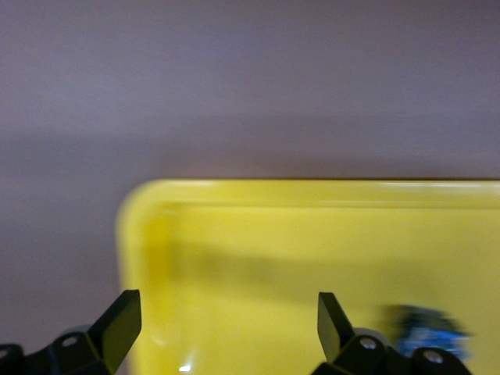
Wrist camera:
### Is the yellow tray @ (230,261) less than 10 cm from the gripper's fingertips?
yes

